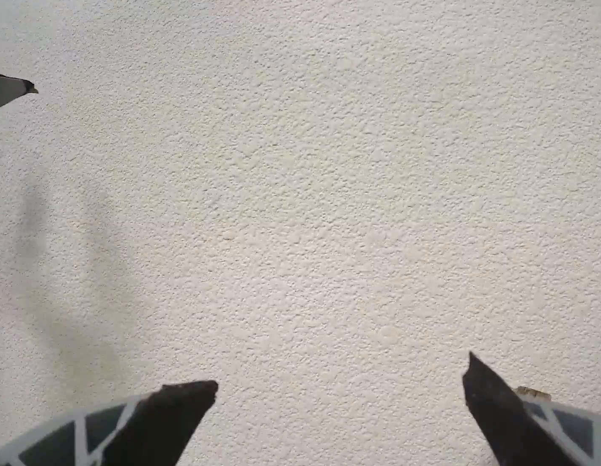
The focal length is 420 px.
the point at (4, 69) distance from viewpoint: 0.471 metres
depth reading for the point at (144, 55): 0.387 metres
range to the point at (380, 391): 0.281 metres
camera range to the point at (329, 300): 0.301 metres
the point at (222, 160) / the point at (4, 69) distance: 0.347 metres
